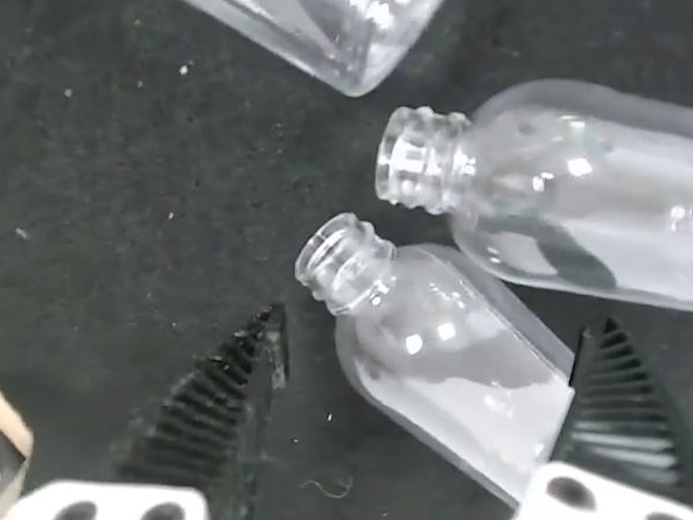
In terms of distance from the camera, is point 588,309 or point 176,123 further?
point 588,309

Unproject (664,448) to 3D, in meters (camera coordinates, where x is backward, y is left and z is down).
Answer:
(-0.081, -0.048, 0.029)

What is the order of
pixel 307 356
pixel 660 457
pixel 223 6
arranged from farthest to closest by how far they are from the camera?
pixel 307 356 → pixel 223 6 → pixel 660 457

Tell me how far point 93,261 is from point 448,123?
9.2 cm

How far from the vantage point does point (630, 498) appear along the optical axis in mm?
72

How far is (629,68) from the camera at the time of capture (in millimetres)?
121

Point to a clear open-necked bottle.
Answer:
(445, 350)

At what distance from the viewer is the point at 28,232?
0.126 m

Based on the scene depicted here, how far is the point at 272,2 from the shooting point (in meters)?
0.109

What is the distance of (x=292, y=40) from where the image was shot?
0.370ft

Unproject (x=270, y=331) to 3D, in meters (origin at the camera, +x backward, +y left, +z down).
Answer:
(-0.116, 0.017, 0.016)

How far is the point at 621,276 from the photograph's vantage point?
0.411ft

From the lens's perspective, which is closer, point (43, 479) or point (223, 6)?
point (223, 6)

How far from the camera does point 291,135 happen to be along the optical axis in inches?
4.79

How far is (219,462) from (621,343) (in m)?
0.079

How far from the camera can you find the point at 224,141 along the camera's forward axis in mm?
121

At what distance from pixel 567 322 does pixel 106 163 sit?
5.07 inches
